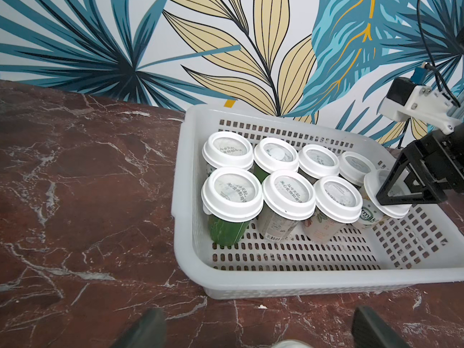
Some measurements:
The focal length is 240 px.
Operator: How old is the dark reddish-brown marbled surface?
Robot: Can't tell from the photo
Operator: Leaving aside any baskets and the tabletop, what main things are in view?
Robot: Lidded cups, a black gripper, leafy wallpaper
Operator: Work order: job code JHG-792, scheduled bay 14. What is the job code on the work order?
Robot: JHG-792
Operator: Would the gripper have to move left or right to meet the pale perforated basket located at (324, 275)?
Robot: Looks like right.
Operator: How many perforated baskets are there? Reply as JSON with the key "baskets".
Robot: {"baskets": 1}
